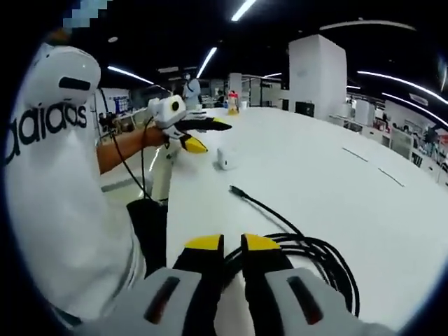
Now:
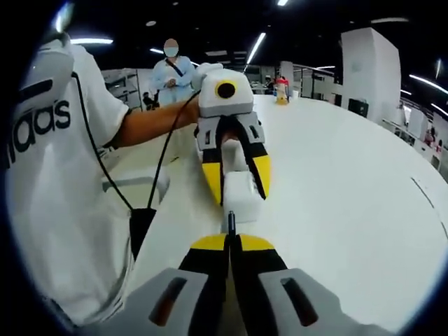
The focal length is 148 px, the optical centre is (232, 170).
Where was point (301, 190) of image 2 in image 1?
[252, 159]
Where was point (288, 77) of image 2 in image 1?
[237, 88]
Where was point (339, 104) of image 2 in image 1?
[287, 108]
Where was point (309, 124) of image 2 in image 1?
[255, 126]
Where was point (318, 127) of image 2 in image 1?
[263, 127]
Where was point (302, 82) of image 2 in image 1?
[250, 91]
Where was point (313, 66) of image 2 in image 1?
[260, 75]
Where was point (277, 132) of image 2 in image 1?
[232, 134]
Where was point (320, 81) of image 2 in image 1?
[268, 88]
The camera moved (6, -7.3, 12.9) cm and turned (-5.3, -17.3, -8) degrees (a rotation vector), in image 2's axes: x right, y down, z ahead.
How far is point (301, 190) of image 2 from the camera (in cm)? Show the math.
In image 1: (252, 159)
Lens distortion: too large to triangulate
Estimated depth: about 18.9 cm
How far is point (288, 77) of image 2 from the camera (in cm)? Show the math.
In image 1: (237, 88)
Lens distortion: too large to triangulate
Estimated depth: about 508.9 cm
